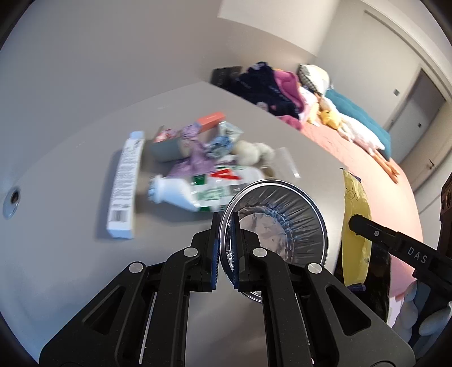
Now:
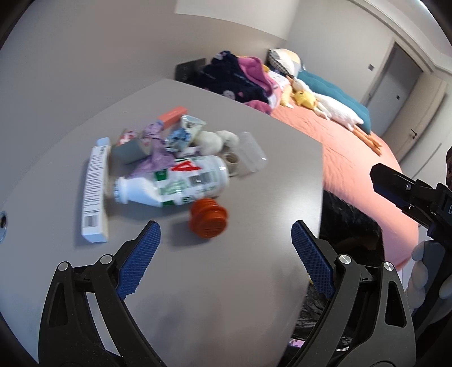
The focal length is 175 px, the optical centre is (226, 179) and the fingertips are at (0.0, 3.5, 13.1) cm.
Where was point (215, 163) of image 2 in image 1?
[254, 174]
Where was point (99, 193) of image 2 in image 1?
[131, 188]
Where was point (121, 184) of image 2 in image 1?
[158, 183]
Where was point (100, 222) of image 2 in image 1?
[129, 218]
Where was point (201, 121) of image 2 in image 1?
[239, 130]
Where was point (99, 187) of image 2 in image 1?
[131, 181]
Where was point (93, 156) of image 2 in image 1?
[127, 148]
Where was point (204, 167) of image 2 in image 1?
[244, 178]
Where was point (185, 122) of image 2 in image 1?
[223, 128]
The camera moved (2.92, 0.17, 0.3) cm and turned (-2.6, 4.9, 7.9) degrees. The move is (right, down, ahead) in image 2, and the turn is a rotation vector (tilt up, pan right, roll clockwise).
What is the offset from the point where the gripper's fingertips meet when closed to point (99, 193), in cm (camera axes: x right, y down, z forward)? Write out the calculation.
In image 1: (131, 188)
Lens distortion: too large to triangulate
Estimated depth ≈ 16.8 cm
Right of the camera ≈ -15.3 cm
Down from the camera ≈ 1.6 cm
From the fingertips = (right, down, depth) - fingertips = (-15.3, 1.6, 16.8) - (0.0, 3.5, 13.1) = (-15.3, -1.9, 3.7) cm
Would closing now pinch that exact spot? no
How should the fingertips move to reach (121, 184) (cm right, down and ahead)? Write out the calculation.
In image 1: (158, 183)
Lens distortion: too large to triangulate
Estimated depth ≈ 16.8 cm
Right of the camera ≈ -11.7 cm
Down from the camera ≈ 0.6 cm
From the fingertips = (right, down, depth) - fingertips = (-11.7, 0.6, 16.8) - (0.0, 3.5, 13.1) = (-11.7, -2.9, 3.7) cm
Would closing now pinch that exact spot? no
